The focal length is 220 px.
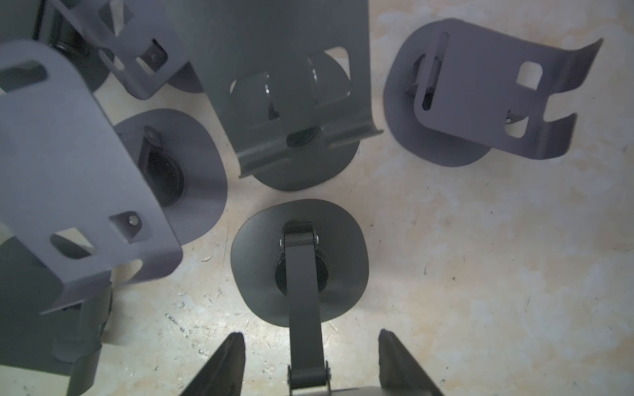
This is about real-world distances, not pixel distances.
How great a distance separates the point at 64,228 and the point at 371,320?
0.166m

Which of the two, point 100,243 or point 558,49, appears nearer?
point 100,243

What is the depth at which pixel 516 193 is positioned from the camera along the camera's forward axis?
148 mm

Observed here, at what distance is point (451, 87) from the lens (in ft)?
0.416

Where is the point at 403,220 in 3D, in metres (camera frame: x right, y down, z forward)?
(0.060, 0.007, 0.148)

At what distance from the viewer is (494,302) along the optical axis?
0.151 m

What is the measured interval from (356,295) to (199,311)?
104 millimetres

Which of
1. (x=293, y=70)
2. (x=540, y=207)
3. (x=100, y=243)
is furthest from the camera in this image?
(x=540, y=207)

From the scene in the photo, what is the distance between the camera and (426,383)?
2.55 inches

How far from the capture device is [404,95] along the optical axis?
0.470ft

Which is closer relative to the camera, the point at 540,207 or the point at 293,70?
the point at 293,70

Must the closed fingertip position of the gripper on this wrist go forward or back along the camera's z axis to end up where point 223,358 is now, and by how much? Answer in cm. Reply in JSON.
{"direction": "back", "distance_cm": 2.0}

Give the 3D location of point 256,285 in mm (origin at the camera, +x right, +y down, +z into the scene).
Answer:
(-37, 45, 145)

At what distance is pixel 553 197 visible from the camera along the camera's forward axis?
0.148m

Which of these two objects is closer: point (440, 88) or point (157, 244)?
point (157, 244)

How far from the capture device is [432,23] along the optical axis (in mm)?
142

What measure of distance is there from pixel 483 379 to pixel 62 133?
0.257 metres

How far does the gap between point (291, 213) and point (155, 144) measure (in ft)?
0.300

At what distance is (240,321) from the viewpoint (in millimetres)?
149

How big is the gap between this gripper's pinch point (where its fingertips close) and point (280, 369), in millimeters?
78

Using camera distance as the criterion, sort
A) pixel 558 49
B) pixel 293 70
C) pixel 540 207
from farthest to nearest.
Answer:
pixel 540 207 → pixel 558 49 → pixel 293 70

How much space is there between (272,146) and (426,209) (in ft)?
0.369

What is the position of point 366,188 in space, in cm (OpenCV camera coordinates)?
(3.6, -1.3, 14.6)

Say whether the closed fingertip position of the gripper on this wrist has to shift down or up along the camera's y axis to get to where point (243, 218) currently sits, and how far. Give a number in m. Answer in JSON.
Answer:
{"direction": "up", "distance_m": 0.046}

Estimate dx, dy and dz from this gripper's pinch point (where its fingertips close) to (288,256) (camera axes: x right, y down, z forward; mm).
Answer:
(-13, -29, 16)

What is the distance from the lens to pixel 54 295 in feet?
0.311

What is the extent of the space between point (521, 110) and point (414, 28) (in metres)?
0.079
